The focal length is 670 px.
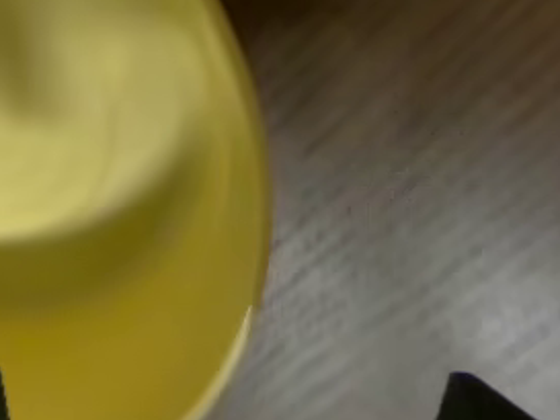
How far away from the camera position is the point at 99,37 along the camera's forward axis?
116 millimetres

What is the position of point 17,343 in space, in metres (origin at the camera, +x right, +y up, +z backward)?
(-0.056, -0.029, -0.139)

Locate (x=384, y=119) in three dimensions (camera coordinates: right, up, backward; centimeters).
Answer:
(1.9, 1.7, -12.5)

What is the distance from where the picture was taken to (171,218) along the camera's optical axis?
13.0cm

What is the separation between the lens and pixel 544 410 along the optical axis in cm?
15.3

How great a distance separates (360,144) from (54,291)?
0.231 ft

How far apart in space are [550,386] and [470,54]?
76 mm

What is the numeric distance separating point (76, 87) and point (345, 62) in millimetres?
50

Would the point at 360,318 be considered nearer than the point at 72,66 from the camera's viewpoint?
No

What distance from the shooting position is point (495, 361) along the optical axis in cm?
14.8

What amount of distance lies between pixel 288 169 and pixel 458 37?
0.127ft

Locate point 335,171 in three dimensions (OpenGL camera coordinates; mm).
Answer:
(10, 8, -130)

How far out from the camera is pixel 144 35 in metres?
0.115

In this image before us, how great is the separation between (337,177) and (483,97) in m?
0.030

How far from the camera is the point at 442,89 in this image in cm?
12.3

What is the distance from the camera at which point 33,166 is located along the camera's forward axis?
0.418 ft

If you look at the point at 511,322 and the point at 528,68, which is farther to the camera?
the point at 511,322

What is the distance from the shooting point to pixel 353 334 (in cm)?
14.6

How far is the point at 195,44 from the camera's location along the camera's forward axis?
0.116 metres

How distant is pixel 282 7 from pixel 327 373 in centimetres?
8.0
